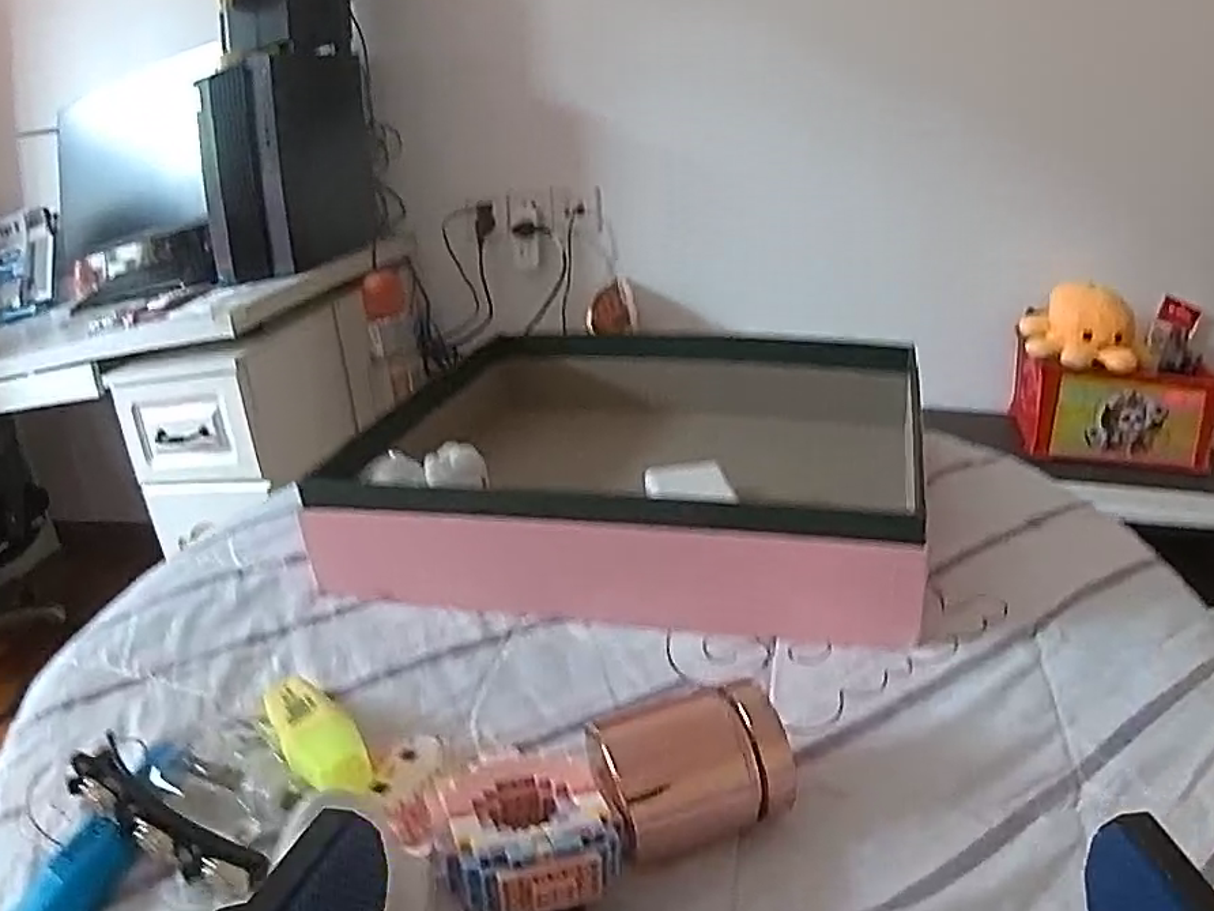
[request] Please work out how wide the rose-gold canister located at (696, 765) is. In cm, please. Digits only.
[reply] 5.3
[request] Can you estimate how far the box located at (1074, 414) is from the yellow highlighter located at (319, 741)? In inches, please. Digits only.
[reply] 47.5
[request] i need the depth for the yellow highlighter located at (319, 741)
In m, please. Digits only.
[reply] 0.237
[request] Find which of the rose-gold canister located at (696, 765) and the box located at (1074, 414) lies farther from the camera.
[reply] box
